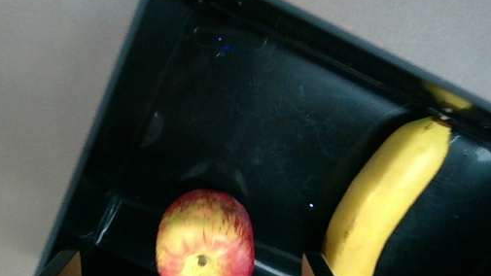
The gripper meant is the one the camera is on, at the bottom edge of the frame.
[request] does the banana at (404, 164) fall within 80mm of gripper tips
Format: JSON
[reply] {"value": false}
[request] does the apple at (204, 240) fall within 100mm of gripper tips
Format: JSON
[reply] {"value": true}
